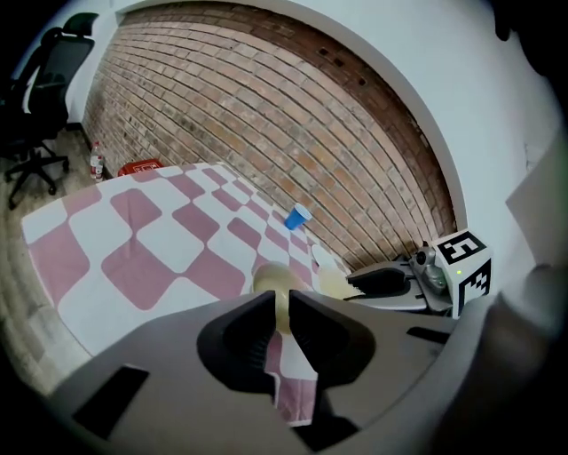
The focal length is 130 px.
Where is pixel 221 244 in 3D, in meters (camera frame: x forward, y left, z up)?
(0.238, 0.117, -0.035)

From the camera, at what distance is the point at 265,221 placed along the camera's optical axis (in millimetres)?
416

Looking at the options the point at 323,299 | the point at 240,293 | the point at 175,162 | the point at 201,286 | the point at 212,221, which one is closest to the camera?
the point at 323,299

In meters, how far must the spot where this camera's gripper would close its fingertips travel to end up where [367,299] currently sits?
0.098

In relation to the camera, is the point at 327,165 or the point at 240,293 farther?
the point at 327,165

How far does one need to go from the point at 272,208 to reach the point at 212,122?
0.465 metres

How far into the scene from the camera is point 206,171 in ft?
1.244

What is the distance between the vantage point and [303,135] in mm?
461

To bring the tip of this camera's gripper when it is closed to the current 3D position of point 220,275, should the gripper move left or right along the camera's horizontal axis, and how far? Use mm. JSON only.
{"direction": "left", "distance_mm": 108}

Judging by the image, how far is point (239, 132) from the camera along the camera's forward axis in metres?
0.472

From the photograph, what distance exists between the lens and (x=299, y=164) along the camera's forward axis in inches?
20.11

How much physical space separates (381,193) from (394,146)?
0.219 m

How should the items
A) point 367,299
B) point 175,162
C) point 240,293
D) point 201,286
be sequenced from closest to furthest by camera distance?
1. point 367,299
2. point 201,286
3. point 240,293
4. point 175,162

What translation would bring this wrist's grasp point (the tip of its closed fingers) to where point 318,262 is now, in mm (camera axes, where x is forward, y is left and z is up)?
(338, -112, -74)

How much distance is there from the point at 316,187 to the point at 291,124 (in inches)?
10.61

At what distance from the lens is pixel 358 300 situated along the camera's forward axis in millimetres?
133

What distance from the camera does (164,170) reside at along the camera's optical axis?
246mm

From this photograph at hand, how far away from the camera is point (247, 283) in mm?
218

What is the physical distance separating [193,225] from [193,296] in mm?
129

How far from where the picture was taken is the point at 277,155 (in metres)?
0.503

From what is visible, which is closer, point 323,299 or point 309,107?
point 323,299

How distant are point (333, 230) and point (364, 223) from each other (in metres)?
0.158

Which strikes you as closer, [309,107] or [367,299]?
[367,299]

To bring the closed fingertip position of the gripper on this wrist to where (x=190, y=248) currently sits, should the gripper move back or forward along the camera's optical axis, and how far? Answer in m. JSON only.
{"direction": "forward", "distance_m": 0.077}

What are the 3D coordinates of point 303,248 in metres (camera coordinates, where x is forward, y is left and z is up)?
(0.463, -0.068, -0.078)

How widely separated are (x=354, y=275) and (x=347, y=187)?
1.485ft

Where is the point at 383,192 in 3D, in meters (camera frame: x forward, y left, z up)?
(0.518, -0.455, 0.153)
